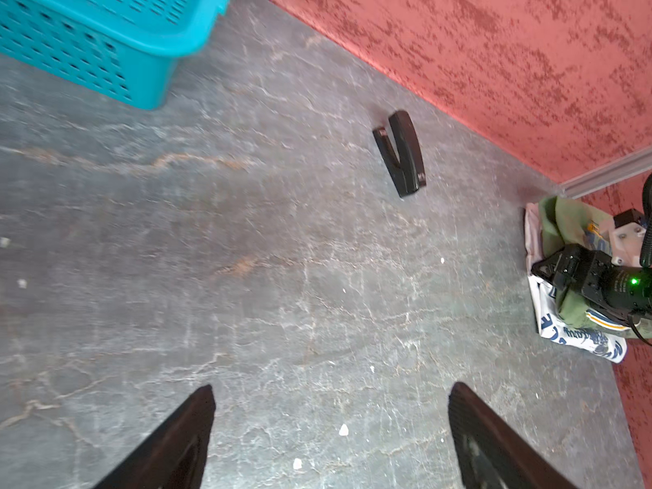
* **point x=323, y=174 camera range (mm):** 334
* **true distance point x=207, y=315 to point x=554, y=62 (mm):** 614
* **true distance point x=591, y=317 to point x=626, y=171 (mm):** 413
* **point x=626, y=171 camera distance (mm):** 605
